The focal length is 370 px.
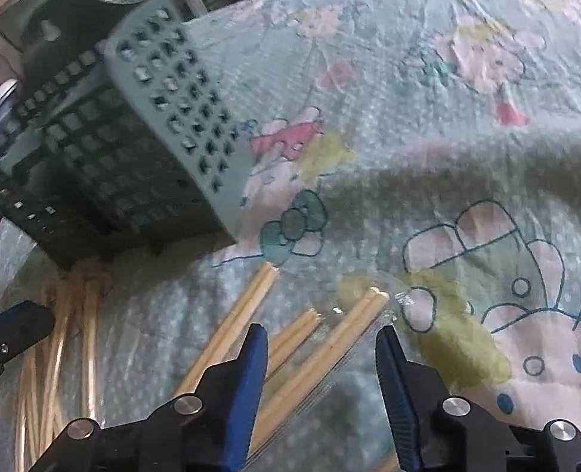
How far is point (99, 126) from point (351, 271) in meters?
0.131

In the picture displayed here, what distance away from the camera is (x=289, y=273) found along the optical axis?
0.564 ft

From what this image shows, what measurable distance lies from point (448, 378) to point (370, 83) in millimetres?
199

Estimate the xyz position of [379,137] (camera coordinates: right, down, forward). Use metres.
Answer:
(0.050, -0.056, 0.200)

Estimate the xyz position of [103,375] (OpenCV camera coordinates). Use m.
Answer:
(-0.108, 0.078, 0.178)

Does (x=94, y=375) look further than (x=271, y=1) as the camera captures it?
No

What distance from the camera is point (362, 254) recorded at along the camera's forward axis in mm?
162

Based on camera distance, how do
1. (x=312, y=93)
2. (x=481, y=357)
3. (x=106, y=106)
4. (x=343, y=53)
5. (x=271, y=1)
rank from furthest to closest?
(x=271, y=1) > (x=343, y=53) > (x=312, y=93) > (x=106, y=106) > (x=481, y=357)

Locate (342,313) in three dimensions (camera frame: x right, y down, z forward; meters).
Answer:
(0.021, 0.032, 0.150)

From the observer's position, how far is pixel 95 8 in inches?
6.27

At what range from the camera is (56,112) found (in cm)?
13.7

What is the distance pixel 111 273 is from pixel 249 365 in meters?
0.168

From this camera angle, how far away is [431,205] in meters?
0.158

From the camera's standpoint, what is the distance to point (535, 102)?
0.170m

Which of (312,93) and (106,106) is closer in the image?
(106,106)

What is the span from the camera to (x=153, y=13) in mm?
141

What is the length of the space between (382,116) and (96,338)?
0.221 m

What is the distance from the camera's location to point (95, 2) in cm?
15.6

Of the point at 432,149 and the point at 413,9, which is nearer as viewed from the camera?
the point at 432,149

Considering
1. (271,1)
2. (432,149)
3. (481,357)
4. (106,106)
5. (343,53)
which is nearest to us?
(481,357)

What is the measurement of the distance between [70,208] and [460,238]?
0.219m

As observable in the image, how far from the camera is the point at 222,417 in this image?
0.248 feet

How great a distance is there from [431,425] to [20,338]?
198 millimetres
